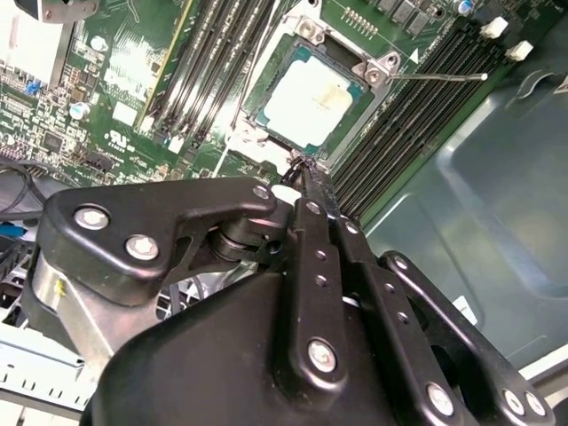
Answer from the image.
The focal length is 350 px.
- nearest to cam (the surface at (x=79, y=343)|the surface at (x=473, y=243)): The surface at (x=79, y=343)
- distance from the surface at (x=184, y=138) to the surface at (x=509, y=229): 18.6 cm
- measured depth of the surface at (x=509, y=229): 16.5 cm
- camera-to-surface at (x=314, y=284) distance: 8.3 cm
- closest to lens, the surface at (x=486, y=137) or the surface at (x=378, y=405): The surface at (x=378, y=405)
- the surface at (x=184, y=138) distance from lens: 21.9 cm
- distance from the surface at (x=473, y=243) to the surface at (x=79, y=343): 17.4 cm
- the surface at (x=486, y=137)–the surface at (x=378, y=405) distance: 19.4 cm
